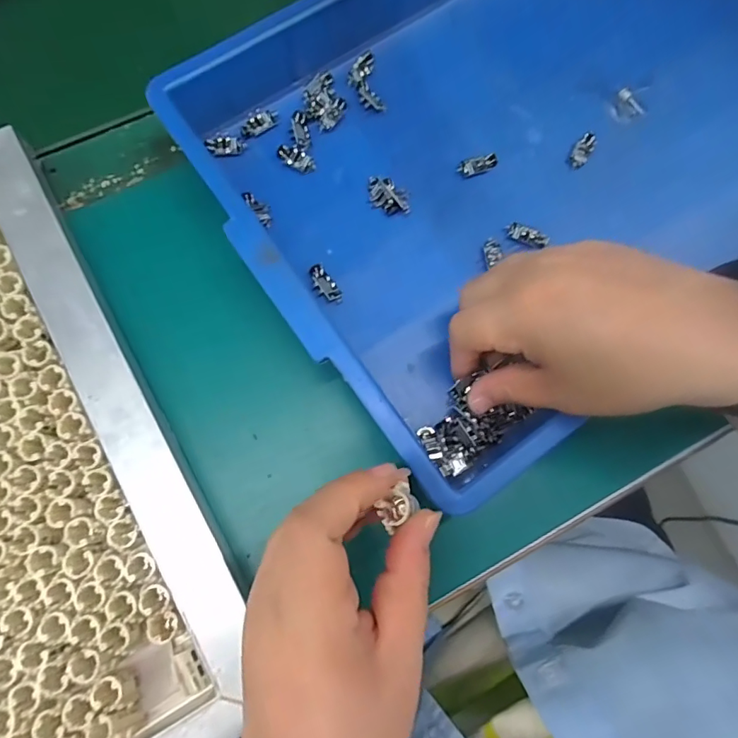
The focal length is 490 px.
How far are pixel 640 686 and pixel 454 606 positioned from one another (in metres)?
0.178

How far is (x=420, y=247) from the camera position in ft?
0.986

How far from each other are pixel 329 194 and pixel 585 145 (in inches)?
6.61

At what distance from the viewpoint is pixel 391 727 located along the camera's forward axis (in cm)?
17.4

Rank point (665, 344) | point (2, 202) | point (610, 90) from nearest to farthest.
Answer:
point (665, 344)
point (2, 202)
point (610, 90)

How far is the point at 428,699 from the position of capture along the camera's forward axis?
0.248 meters

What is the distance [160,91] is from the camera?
272 mm

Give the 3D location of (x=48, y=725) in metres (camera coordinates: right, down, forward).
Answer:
(-0.147, 0.163, 0.224)

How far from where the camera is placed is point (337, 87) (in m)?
0.324

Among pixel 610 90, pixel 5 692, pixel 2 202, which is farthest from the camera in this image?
pixel 610 90

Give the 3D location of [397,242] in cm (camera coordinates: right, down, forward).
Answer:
(1.8, -7.8, 30.2)

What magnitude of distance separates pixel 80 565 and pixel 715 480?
1.607 ft

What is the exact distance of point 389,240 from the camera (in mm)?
302

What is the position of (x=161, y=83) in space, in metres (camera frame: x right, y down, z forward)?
(-0.117, -0.160, 0.275)

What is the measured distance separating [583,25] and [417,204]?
7.59 inches

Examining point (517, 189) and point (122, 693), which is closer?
point (122, 693)

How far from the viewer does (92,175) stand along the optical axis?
316 mm

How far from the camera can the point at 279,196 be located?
1.007 feet

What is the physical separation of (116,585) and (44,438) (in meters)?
0.085

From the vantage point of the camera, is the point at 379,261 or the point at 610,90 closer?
the point at 379,261

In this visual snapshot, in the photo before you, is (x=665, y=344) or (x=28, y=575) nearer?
(x=665, y=344)

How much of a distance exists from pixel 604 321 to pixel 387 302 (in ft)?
0.425

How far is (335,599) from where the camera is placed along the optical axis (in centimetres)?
15.8
